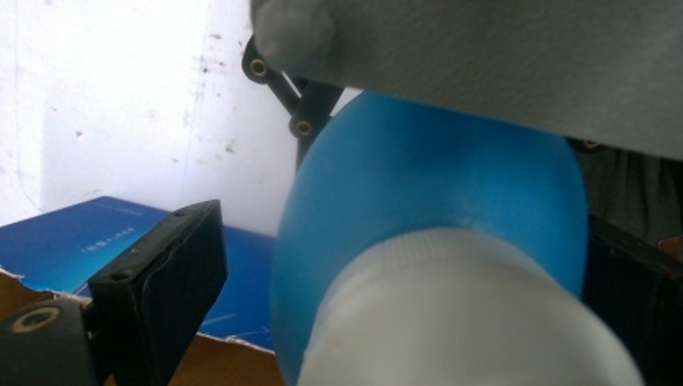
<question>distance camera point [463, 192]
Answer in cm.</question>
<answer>7.1 cm.</answer>
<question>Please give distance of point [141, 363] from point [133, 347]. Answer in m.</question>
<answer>0.004 m.</answer>
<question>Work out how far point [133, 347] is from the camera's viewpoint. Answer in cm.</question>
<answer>7.6 cm.</answer>
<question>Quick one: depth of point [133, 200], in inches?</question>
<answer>14.5 in.</answer>
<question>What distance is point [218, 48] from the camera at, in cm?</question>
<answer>32.6 cm.</answer>
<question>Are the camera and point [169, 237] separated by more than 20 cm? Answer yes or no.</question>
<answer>No.</answer>
